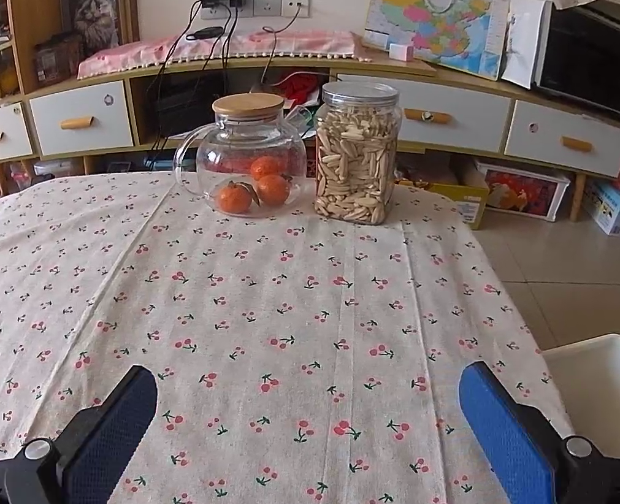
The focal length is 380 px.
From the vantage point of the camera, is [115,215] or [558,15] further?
[558,15]

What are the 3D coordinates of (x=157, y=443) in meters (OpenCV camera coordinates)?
(-0.103, 0.128, 0.216)

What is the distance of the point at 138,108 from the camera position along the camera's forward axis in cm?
90.5

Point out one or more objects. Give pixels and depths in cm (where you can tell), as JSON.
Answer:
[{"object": "counter", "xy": [255, 350], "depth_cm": 28.6}, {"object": "teapot", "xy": [249, 160], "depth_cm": 40.7}, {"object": "jar", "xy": [356, 154], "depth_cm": 39.0}, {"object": "sideboard", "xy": [292, 117]}]

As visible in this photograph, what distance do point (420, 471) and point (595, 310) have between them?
84.0cm

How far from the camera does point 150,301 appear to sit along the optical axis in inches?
12.76

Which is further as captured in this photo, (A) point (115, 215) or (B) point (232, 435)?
(A) point (115, 215)

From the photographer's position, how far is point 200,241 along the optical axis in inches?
15.56

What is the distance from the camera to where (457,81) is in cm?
83.2

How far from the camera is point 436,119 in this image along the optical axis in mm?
884

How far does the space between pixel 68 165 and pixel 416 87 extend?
3.442 feet

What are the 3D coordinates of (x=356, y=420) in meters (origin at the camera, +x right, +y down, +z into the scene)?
(0.032, 0.114, 0.237)

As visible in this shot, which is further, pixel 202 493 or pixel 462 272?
pixel 462 272

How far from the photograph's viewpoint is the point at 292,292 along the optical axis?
340 millimetres

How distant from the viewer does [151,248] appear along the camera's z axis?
0.383 meters

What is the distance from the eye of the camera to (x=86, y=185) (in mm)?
499

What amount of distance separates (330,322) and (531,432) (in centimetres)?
24.4

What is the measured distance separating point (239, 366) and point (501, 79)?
1.067 metres
